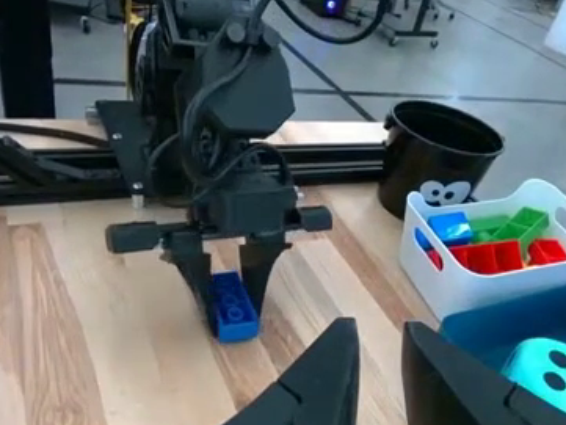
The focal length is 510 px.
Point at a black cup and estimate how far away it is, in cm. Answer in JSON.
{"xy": [442, 148], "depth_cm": 57.8}
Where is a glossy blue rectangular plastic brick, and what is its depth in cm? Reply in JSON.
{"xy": [235, 319], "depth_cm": 42.0}
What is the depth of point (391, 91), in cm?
376.0
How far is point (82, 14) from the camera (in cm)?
334.3
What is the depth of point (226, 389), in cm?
39.1
